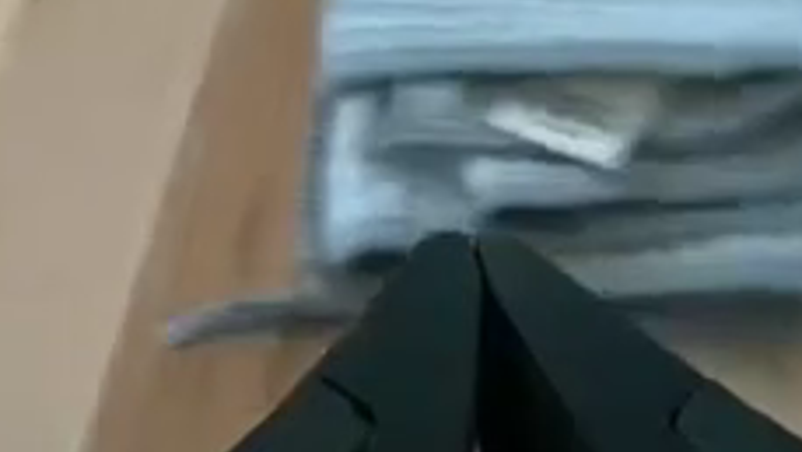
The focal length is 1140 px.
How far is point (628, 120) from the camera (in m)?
0.18
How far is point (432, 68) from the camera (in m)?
0.18
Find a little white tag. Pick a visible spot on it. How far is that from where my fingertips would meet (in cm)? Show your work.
Where the fingertips would meet: at (491, 293), depth ≈ 11.0 cm
Little white tag: at (576, 117), depth ≈ 18.3 cm
Ahead = object depth - fingertip depth = 18.3 - 11.0 = 7.3 cm
Right of the fingertips ≈ 2.0 cm
Down from the fingertips ≈ -1.6 cm
Distance = sqrt(ahead^2 + right^2 + down^2) = sqrt(7.3^2 + 2.0^2 + (-1.6)^2) = 7.7 cm
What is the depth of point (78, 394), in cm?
20.7
